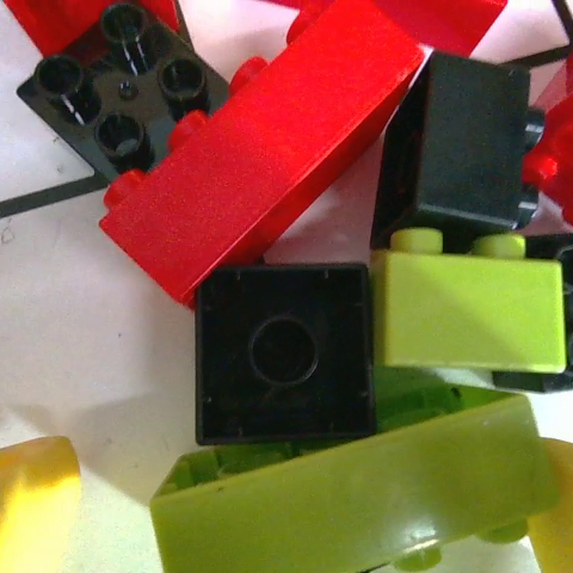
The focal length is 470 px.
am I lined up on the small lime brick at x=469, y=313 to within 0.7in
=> No.
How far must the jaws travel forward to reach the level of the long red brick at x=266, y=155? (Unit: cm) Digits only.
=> 1.3
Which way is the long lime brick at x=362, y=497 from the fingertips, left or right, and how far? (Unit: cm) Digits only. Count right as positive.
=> 1.1
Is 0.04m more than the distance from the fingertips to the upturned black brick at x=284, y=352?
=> Yes.
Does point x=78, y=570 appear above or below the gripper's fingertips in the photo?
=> Below.
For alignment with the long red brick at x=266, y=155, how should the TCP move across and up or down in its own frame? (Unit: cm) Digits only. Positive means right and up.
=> -0.5, 5.7
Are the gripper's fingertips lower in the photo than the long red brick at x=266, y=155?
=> Yes.
